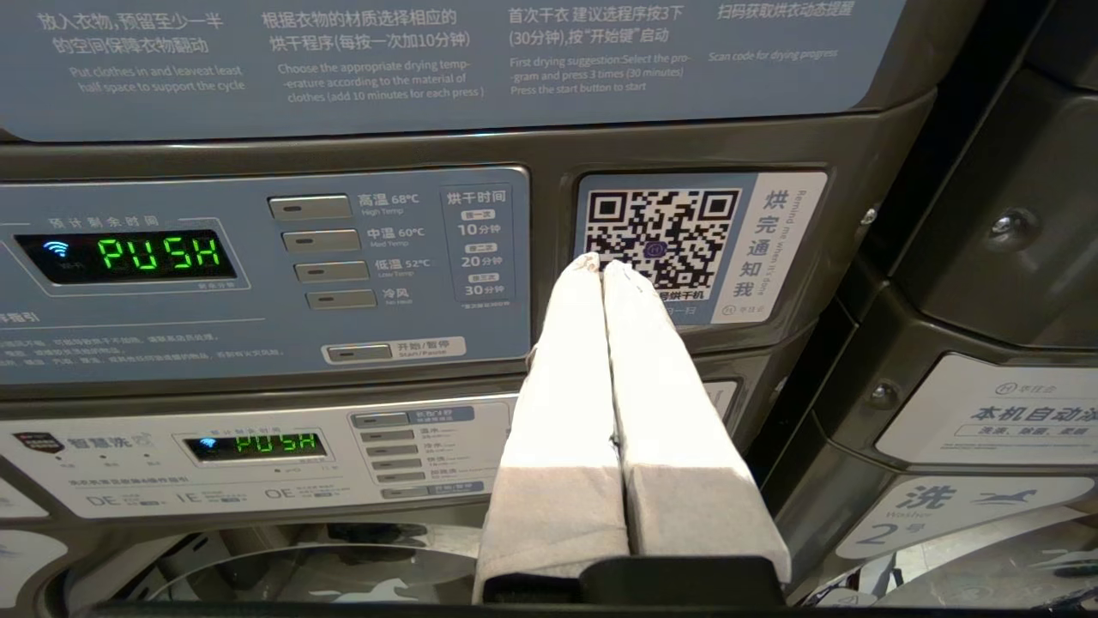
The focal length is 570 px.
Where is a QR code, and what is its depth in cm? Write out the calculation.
Pixel: (657, 228)
Endpoints: (586, 244), (726, 244)
Span in pixels = 726 - 586 = 140 px
Real span ≈ 6.0 cm
Distance from the camera = focal length * real span / span in pixels = 570 * 6.0 / 140 = 24.4 cm
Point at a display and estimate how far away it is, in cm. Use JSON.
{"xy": [139, 256], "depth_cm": 20.5}
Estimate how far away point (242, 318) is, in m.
0.232
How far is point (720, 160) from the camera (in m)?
0.207
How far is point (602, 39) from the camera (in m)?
0.169
